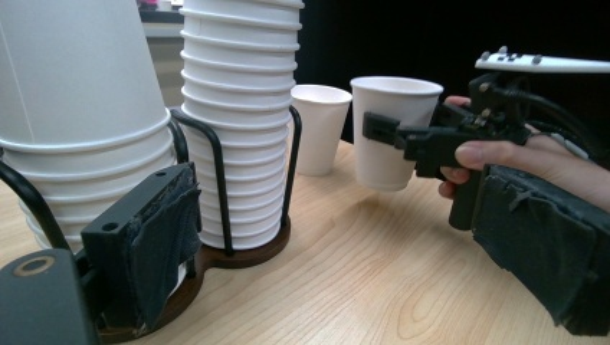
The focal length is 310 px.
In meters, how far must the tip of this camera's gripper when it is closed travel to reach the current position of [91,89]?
0.124

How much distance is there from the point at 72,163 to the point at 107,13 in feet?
0.240

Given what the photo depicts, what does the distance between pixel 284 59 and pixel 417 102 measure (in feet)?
0.449

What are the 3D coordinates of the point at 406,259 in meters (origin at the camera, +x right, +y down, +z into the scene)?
(0.099, 0.085, 0.305)

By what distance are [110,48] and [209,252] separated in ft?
0.591

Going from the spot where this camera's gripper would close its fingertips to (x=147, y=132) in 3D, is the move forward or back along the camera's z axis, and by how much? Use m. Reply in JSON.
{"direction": "forward", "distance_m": 0.057}

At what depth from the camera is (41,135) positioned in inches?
5.69

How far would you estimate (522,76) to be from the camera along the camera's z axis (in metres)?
0.234

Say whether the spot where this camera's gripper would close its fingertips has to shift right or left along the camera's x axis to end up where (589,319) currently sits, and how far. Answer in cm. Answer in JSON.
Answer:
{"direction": "right", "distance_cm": 5.0}

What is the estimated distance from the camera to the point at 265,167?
9.88 inches

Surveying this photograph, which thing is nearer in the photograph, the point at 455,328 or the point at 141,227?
the point at 141,227

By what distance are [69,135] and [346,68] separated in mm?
1234

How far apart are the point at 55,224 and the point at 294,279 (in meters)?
0.176

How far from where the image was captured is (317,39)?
1305 millimetres

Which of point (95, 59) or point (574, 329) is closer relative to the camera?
point (574, 329)

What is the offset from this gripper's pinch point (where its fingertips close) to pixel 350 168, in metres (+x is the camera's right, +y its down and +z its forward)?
(0.059, -0.013, 0.354)

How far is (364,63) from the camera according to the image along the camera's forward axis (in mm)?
1225

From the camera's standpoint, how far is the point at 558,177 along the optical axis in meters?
0.226

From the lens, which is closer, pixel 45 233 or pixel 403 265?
pixel 45 233

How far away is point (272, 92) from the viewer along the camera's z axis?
8.72 inches

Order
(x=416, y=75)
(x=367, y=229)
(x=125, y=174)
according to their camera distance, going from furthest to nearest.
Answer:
(x=416, y=75), (x=367, y=229), (x=125, y=174)

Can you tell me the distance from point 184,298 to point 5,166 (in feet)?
0.452

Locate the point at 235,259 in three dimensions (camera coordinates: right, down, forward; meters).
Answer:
(-0.060, 0.075, 0.270)

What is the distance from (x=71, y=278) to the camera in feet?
0.188

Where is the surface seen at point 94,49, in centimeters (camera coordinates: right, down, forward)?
(-9.8, -5.7, 14.4)

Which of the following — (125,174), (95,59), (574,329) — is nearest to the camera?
(574,329)

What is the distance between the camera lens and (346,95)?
0.419 m
